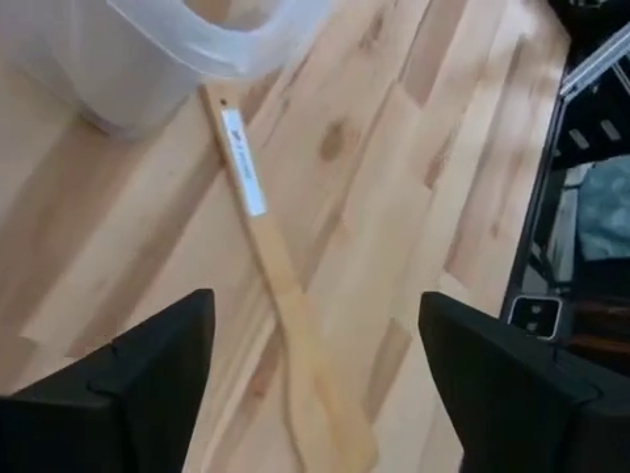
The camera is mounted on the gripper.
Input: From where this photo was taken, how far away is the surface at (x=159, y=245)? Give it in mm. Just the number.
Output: 254
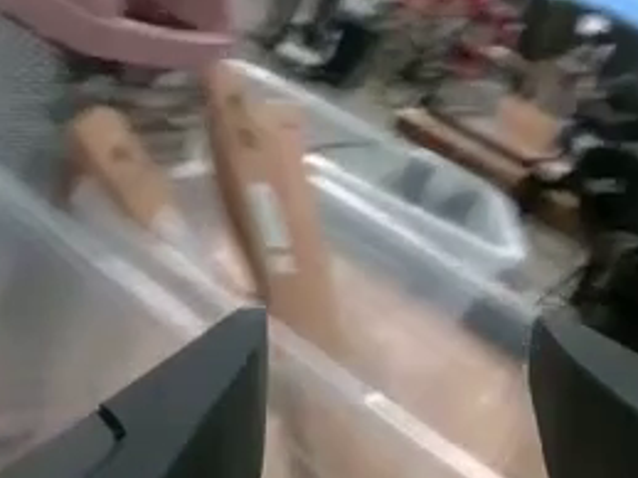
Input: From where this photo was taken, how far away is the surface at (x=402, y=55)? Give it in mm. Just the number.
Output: 4987
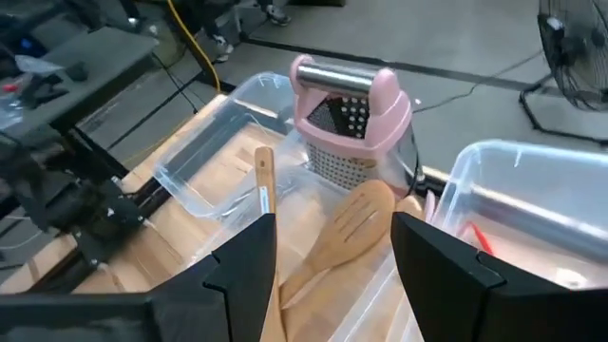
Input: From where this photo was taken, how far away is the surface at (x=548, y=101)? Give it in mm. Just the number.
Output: 1537
